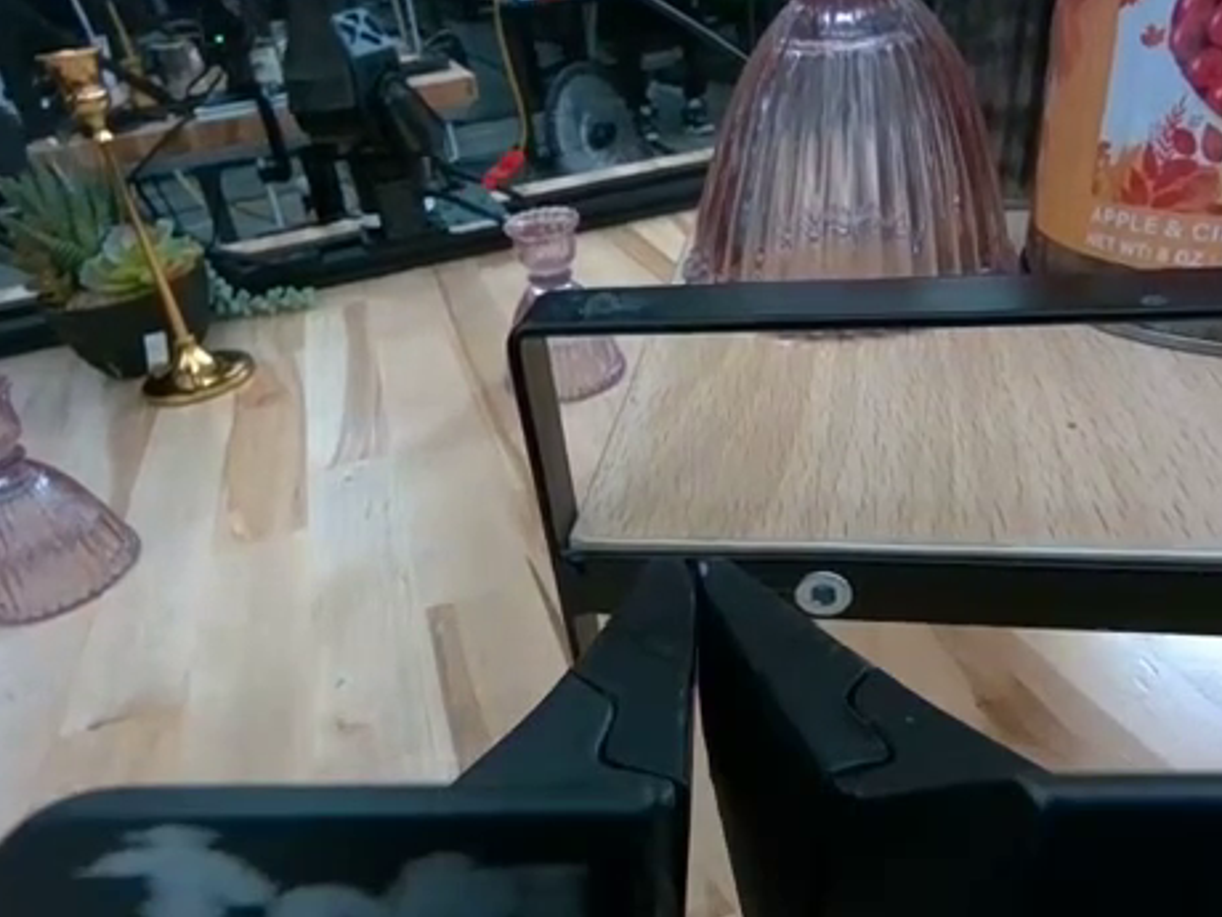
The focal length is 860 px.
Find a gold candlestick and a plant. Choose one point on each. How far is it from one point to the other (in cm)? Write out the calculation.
Gold candlestick: at (208, 373), depth ≈ 53.1 cm
Plant: at (49, 229), depth ≈ 54.0 cm
Gap in the image plane ≈ 14.1 cm
Depth gap = 54.0 - 53.1 = 0.9 cm
Distance = sqrt(gap in the image plane^2 + depth gap^2) = sqrt(14.1^2 + 0.9^2) = 14.1 cm
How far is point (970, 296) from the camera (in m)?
0.093
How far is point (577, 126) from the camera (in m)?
3.130
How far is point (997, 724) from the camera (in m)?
0.259
